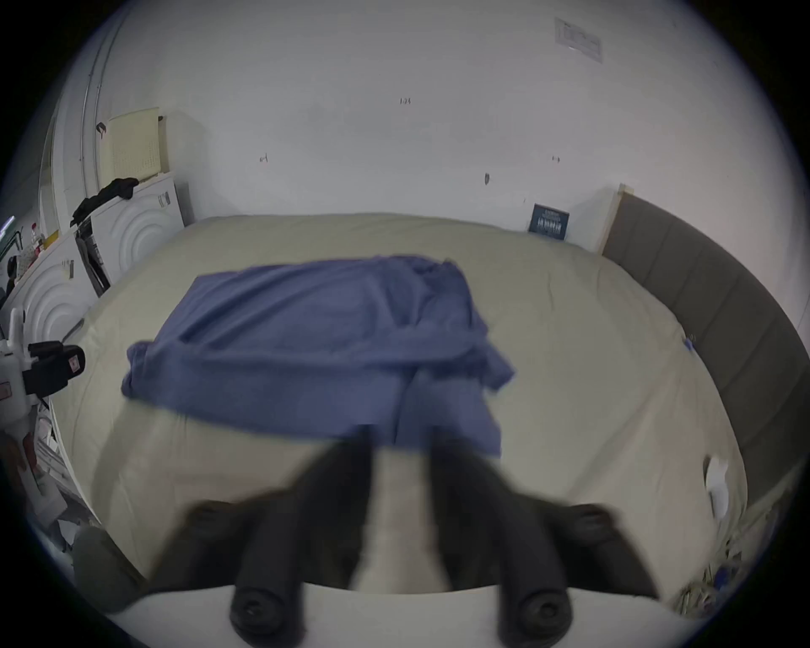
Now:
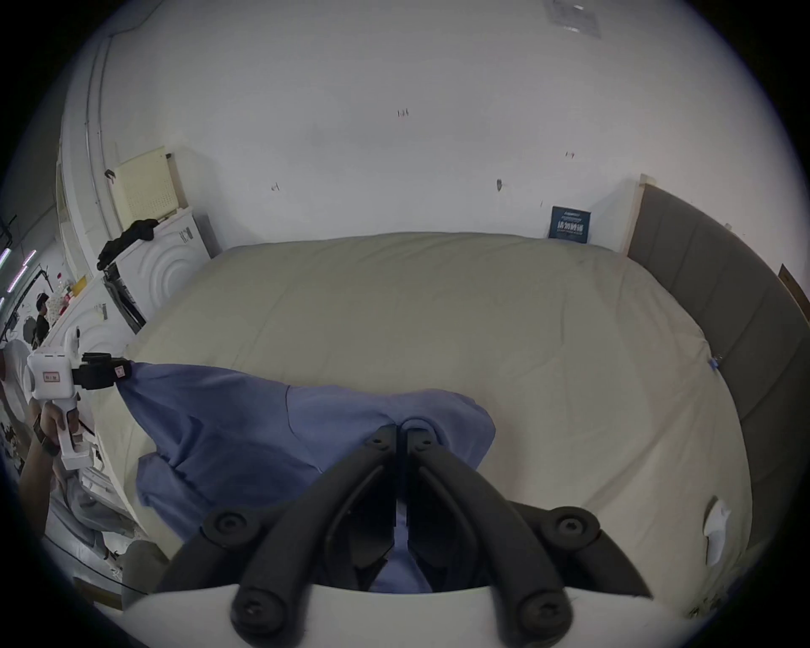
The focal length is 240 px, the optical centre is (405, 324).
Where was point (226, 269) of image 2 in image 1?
[201, 235]
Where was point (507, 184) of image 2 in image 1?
[494, 179]
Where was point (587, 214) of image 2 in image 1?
[566, 215]
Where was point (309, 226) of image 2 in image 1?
[291, 201]
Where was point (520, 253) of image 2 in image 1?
[504, 240]
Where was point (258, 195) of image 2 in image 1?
[244, 165]
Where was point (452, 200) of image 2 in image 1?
[439, 188]
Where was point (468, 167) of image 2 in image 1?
[459, 158]
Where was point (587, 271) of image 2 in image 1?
[566, 261]
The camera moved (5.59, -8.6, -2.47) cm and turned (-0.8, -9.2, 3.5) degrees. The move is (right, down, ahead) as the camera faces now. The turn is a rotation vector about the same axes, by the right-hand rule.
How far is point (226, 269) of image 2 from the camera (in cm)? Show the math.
In image 1: (201, 235)
Lens distortion: too large to triangulate
Depth by eye: about 86.3 cm
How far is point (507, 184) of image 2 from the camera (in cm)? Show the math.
In image 1: (494, 179)
Lens distortion: too large to triangulate
Depth by eye: about 74.7 cm
